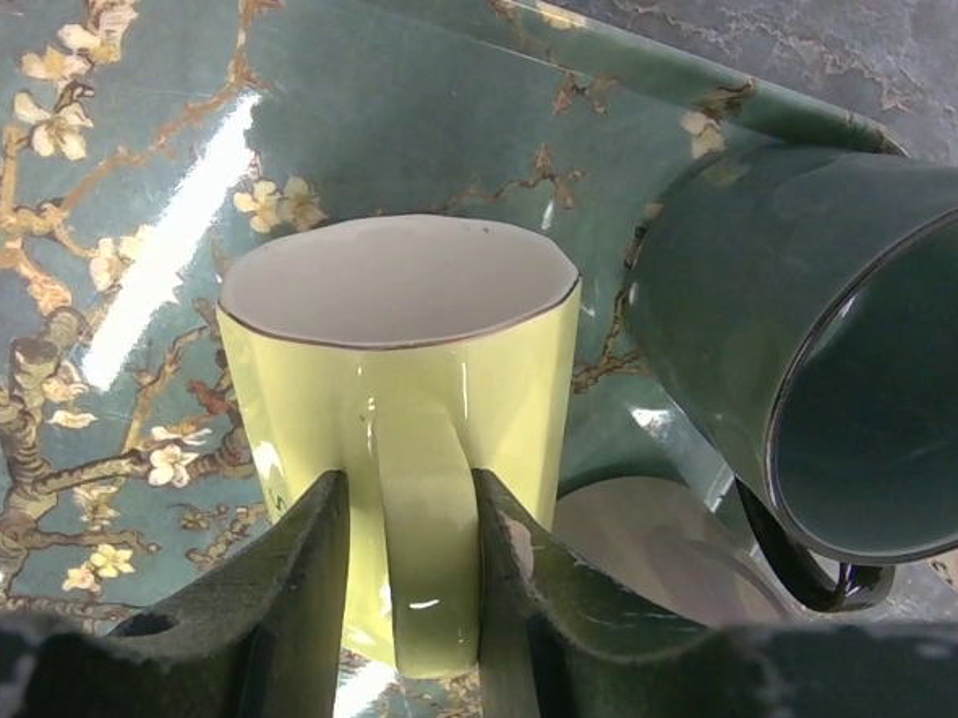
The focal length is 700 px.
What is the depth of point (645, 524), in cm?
22.9
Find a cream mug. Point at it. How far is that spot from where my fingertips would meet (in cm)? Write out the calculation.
Where the fingertips would meet: pixel (406, 479), depth: about 14.9 cm
Cream mug: pixel (397, 316), depth: about 14.6 cm
Ahead = object depth - fingertip depth = 14.6 - 14.9 = -0.3 cm
Right of the fingertips: about -0.2 cm
Down from the fingertips: about -3.4 cm
Straight-line distance = sqrt(ahead^2 + right^2 + down^2) = sqrt((-0.3)^2 + (-0.2)^2 + (-3.4)^2) = 3.4 cm
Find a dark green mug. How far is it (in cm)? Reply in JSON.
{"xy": [822, 300], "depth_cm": 13.6}
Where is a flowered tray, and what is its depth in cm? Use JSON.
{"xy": [73, 146], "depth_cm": 18.3}
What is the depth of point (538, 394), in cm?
15.2
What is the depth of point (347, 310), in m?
0.150
